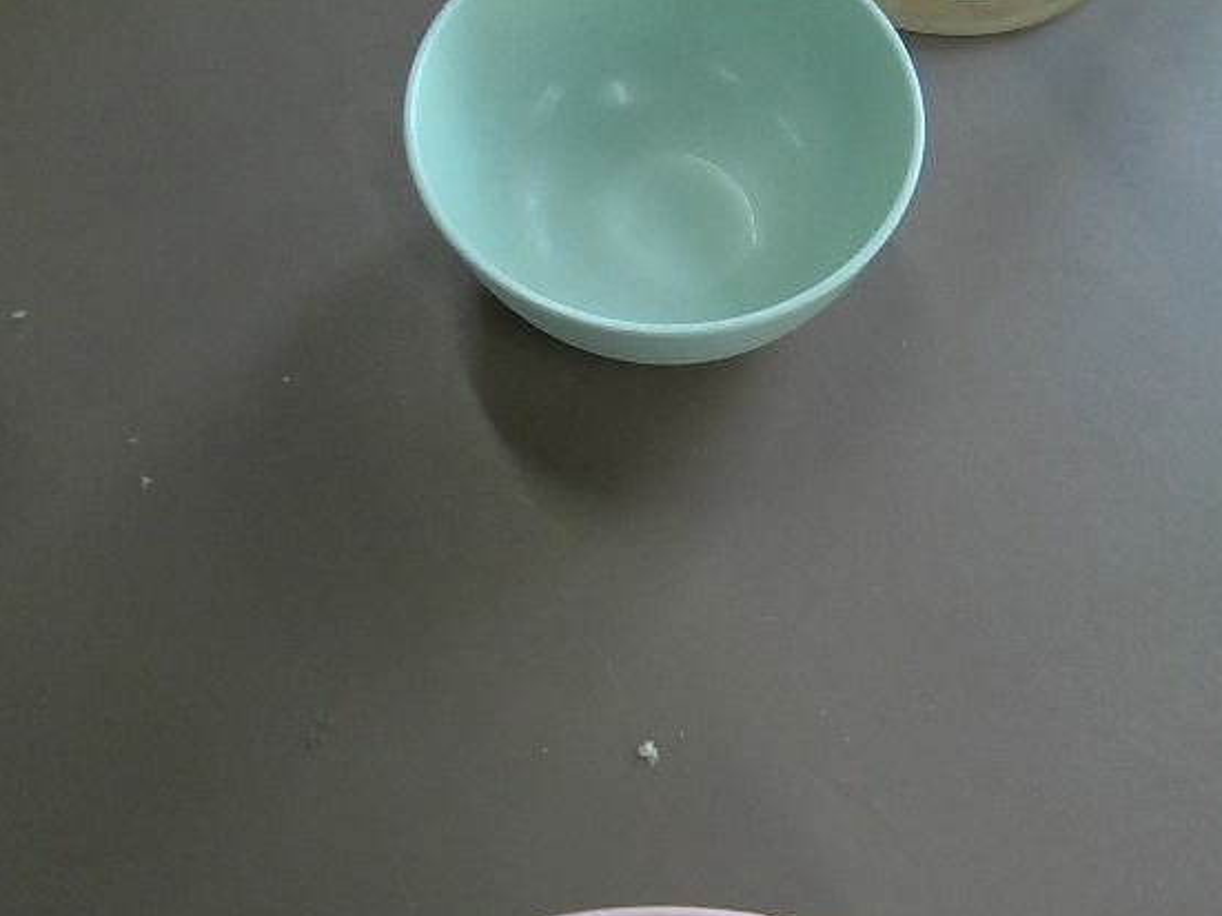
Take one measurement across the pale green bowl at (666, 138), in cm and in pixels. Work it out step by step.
Actual span ≈ 12.9 cm
Edge pixels: (409, 154), (921, 154)
Span in the image = 921 - 409 = 512 px
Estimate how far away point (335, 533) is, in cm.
28.1
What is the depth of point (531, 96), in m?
0.30
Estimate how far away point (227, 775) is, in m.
0.26
